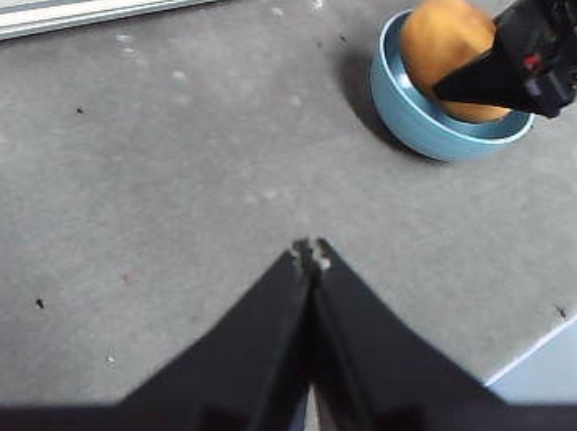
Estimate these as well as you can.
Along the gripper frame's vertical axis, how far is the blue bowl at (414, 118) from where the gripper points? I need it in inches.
3.8 down
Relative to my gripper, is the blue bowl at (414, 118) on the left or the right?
right
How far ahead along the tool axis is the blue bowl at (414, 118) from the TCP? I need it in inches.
13.2
